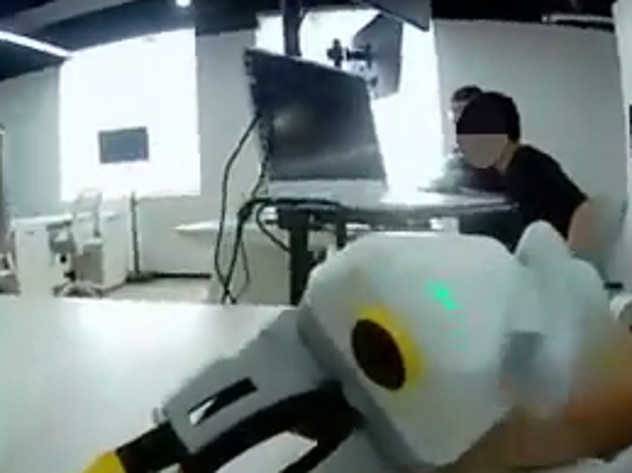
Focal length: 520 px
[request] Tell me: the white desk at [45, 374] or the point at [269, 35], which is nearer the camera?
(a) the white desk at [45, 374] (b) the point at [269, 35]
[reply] (a)
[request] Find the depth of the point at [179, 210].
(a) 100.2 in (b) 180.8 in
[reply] (b)
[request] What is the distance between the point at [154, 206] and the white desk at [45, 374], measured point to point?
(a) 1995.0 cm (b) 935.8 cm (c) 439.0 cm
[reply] (c)
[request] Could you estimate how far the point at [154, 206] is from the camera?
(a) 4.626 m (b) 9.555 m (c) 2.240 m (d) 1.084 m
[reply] (a)
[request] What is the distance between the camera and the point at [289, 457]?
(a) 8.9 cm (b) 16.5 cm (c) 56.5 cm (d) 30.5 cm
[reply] (d)
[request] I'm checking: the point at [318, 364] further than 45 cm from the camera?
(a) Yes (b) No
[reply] (b)
